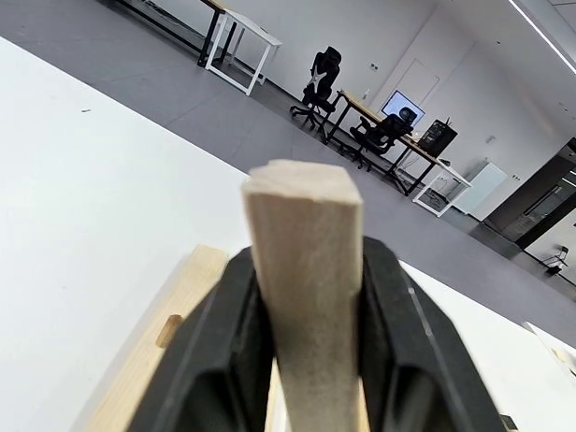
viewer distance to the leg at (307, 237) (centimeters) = 5.8
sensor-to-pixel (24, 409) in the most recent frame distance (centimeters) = 16.7
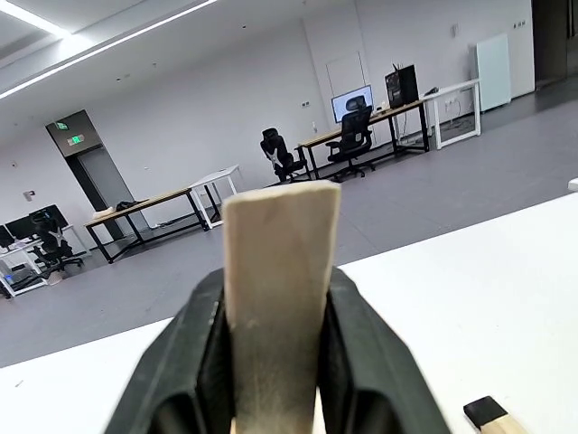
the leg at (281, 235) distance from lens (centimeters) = 6.0
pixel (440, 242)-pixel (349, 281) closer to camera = pixel (349, 281)
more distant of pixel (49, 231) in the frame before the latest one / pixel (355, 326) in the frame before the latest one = pixel (49, 231) in the frame before the latest one
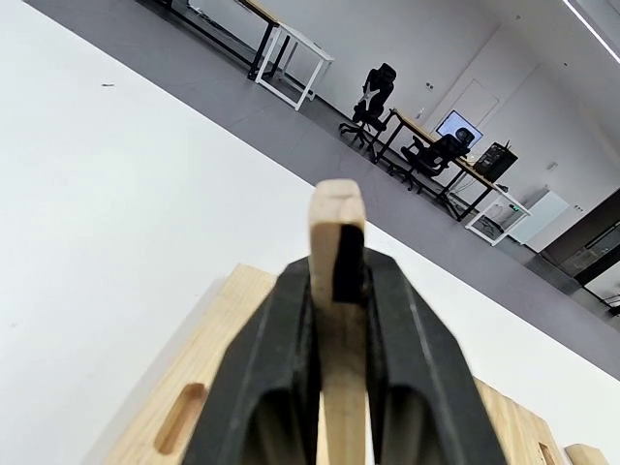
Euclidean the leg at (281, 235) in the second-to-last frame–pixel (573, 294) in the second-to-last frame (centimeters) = 38.1
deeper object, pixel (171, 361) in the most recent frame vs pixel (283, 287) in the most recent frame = pixel (171, 361) in the most recent frame
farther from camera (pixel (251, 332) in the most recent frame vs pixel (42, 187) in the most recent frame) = pixel (42, 187) in the most recent frame
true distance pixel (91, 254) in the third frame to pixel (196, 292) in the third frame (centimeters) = 7.1
